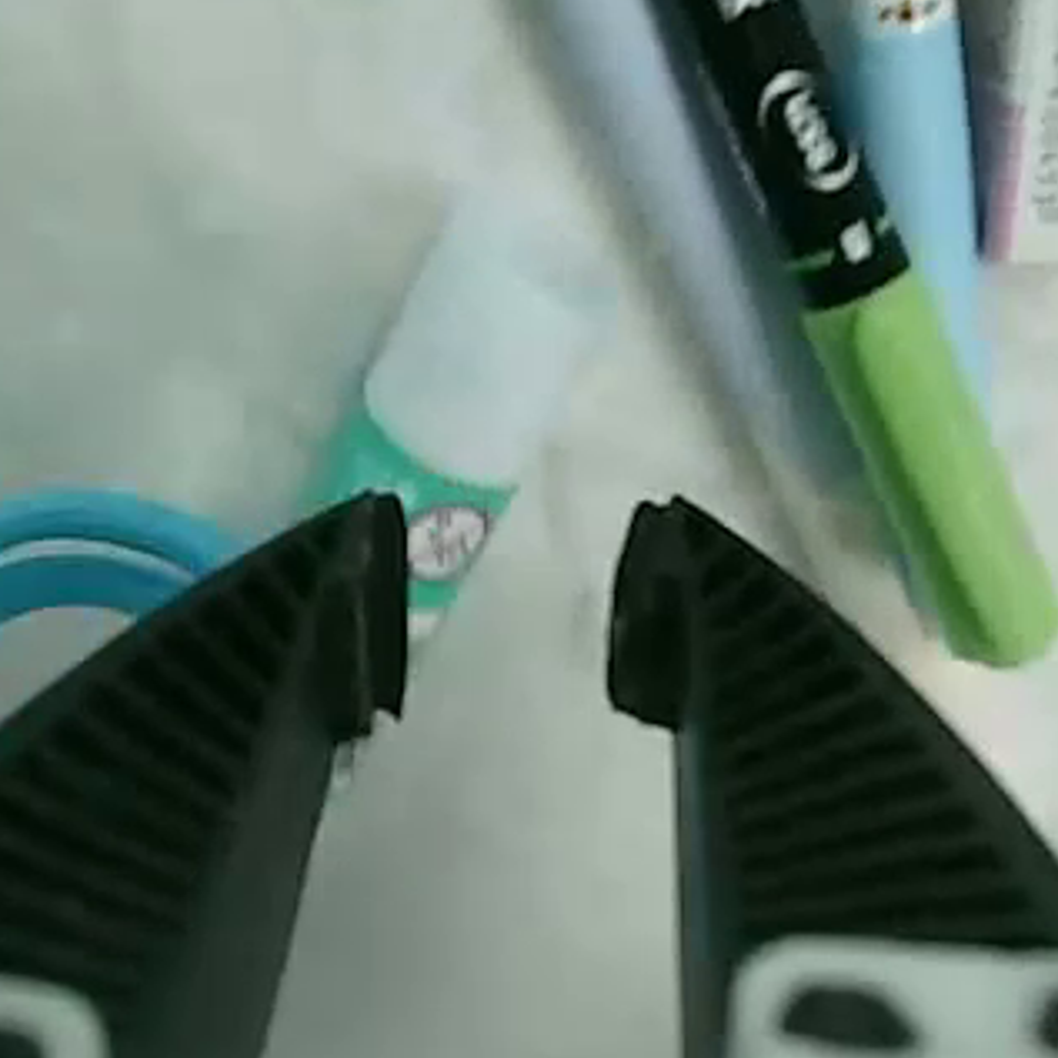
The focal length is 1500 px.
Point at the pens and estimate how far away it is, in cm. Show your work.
Location: (709, 41)
Edges: (721, 116), (826, 71)
Size in the image = √((826 - 721)² + (116 - 71)²) = 114 px
Actual size ≈ 1.2 cm
Depth = focal length · actual size / size in the image = 1500 · 1.2 / 114 = 15.8 cm
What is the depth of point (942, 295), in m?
0.161
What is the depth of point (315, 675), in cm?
11.9
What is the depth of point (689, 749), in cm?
10.4
